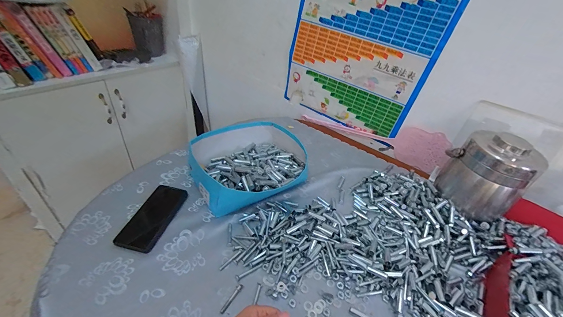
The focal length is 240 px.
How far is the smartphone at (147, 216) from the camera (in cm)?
54.1
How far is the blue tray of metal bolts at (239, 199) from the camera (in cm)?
66.6
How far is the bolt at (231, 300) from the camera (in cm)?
42.9
